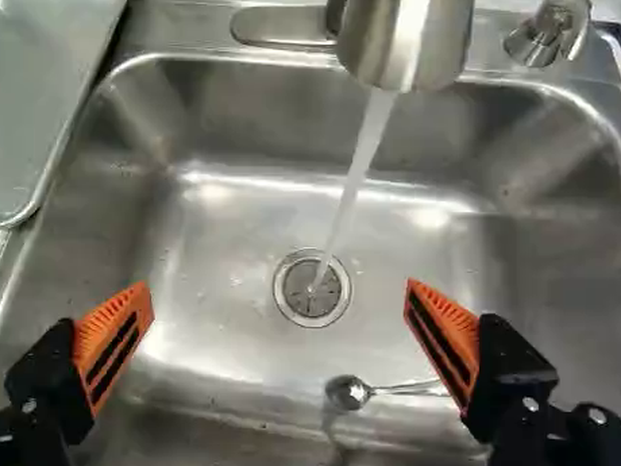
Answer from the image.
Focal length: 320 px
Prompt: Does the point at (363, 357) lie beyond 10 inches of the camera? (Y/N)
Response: Y.

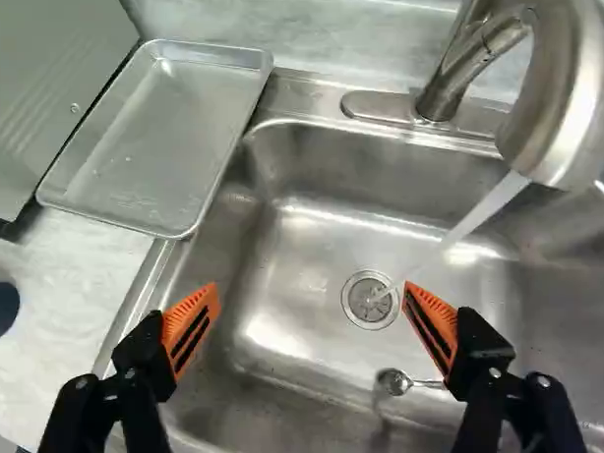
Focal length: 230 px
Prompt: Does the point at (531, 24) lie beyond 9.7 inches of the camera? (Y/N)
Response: N.

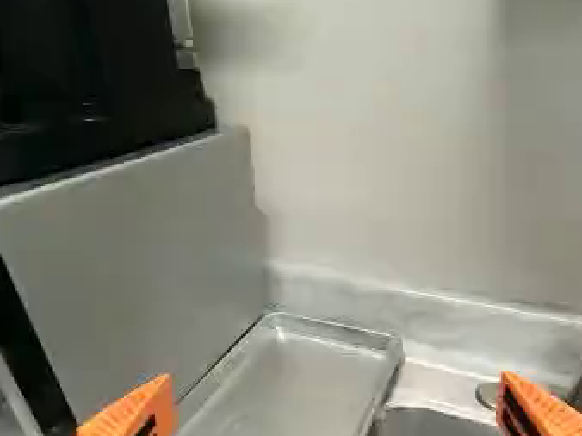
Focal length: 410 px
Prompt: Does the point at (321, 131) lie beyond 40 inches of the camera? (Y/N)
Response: N.

